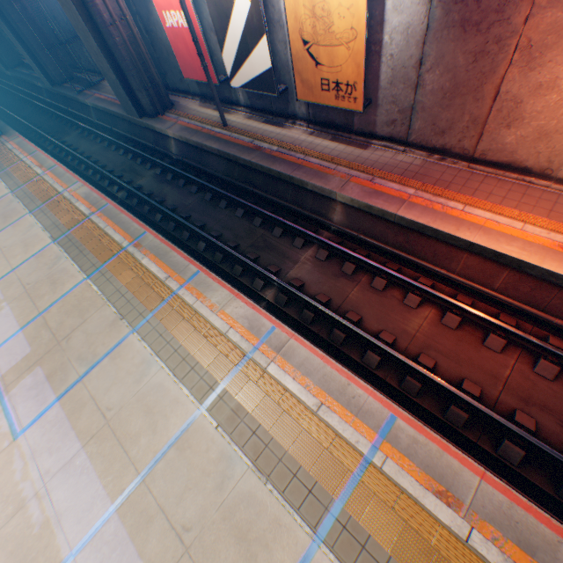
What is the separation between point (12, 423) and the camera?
21.5 feet

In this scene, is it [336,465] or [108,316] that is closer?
[336,465]

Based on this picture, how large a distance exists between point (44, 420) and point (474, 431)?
947 centimetres

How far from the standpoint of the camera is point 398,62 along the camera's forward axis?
7.74 metres

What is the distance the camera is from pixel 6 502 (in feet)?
18.4

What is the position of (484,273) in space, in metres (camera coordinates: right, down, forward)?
(5.22, -0.22, 7.25)

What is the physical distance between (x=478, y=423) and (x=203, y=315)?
663cm

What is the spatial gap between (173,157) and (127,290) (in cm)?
942

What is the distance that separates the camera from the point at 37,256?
10031 millimetres

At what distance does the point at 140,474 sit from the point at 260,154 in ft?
34.5

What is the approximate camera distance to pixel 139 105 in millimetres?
14820

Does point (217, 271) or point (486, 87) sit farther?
point (217, 271)

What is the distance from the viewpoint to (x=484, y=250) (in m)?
6.91

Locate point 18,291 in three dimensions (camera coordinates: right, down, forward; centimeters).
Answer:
(-853, 33, 915)

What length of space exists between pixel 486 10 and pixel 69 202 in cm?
1463

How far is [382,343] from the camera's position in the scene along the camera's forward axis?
686cm

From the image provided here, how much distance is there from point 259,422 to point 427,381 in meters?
3.88

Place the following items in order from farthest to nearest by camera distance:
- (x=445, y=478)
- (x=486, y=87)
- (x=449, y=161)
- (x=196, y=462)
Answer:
(x=449, y=161) > (x=486, y=87) > (x=196, y=462) > (x=445, y=478)

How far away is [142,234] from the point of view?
964cm

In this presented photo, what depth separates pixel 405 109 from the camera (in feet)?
27.9

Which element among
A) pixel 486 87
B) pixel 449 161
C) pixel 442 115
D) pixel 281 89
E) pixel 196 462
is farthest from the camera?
pixel 281 89

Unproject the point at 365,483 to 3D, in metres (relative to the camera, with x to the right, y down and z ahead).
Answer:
(1.41, 3.39, 4.72)

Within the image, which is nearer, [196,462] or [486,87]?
[196,462]
